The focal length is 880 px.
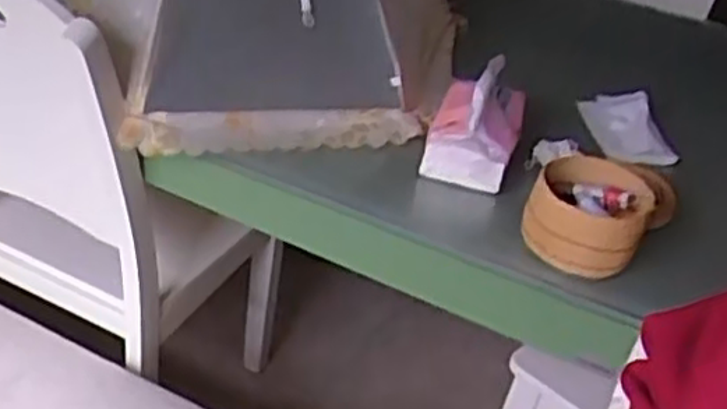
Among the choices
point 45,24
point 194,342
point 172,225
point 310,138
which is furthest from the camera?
point 194,342

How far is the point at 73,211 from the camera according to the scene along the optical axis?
114.3 centimetres

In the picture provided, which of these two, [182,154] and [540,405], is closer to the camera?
[182,154]

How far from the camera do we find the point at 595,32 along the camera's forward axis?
153.4 centimetres

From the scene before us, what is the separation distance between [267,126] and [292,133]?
0.097ft

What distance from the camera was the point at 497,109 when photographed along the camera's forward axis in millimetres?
1011

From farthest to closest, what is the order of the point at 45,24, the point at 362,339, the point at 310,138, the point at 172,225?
the point at 362,339
the point at 172,225
the point at 310,138
the point at 45,24

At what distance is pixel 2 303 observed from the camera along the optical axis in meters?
1.274

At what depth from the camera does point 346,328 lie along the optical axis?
1.769m

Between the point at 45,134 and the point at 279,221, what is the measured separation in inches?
12.31

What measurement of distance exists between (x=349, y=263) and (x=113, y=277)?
417 millimetres

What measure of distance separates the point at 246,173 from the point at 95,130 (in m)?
0.193

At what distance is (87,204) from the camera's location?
1.124 metres

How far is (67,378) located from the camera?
1.133m

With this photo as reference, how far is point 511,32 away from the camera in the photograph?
1.402 meters

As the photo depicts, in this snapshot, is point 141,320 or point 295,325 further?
point 295,325

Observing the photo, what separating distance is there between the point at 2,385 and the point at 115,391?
0.144 metres

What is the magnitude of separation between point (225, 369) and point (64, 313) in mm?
442

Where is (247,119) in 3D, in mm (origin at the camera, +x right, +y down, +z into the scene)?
(-131, -96, 989)

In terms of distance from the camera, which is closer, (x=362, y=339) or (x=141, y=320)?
(x=141, y=320)

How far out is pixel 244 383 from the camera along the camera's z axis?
1.664m

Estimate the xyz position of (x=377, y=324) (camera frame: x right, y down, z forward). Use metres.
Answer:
(0.027, 0.243, 1.787)

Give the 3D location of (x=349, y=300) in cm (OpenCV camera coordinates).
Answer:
(-2.9, 19.6, 178.8)
